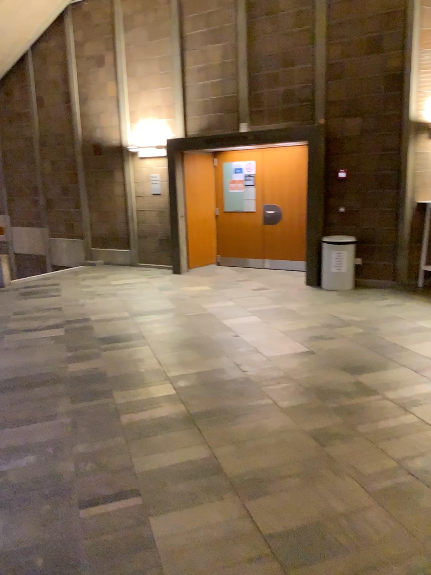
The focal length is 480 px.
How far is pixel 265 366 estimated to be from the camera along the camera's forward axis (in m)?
3.97

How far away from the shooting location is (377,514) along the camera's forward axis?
218cm

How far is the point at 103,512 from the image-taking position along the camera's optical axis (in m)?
2.25

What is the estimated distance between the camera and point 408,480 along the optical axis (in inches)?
95.6

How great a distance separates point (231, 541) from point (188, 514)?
26 centimetres

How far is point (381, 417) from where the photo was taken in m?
3.05

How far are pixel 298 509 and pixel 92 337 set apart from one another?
3.09 meters

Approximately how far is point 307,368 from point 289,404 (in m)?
0.67

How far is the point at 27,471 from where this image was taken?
260 cm

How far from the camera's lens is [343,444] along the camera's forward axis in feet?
9.05

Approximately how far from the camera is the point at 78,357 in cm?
427

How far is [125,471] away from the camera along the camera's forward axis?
2561 millimetres

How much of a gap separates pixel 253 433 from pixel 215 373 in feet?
3.24

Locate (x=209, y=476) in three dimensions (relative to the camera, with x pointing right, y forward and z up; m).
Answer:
(-0.03, 2.50, -1.02)

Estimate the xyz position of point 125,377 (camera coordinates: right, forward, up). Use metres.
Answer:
(-0.71, 3.81, -0.77)

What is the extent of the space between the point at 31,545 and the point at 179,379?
180 centimetres

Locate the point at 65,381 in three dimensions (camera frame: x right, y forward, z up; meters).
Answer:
(-1.18, 3.76, -0.79)
